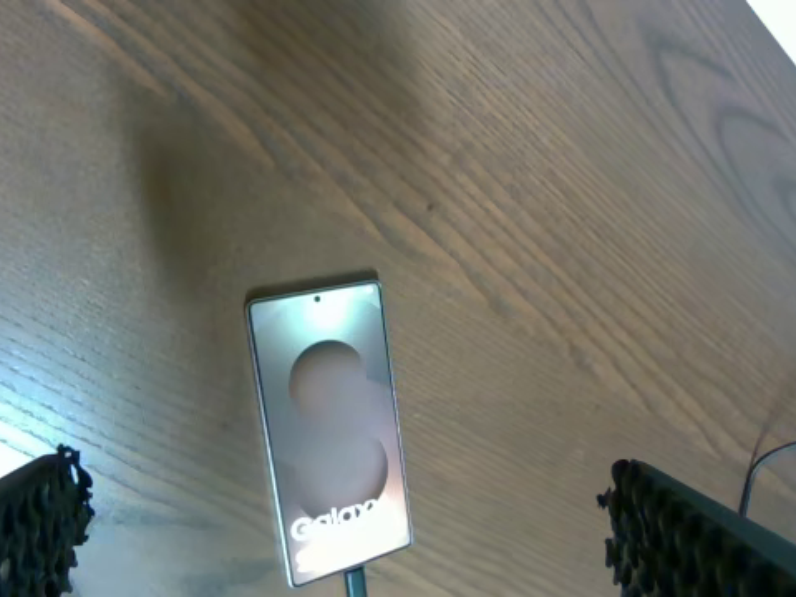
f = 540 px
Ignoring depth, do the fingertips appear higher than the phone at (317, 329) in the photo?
no
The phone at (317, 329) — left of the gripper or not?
yes
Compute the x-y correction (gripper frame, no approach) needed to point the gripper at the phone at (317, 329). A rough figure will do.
2 centimetres left / 7 centimetres down
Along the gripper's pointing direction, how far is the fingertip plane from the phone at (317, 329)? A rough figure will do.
19 centimetres
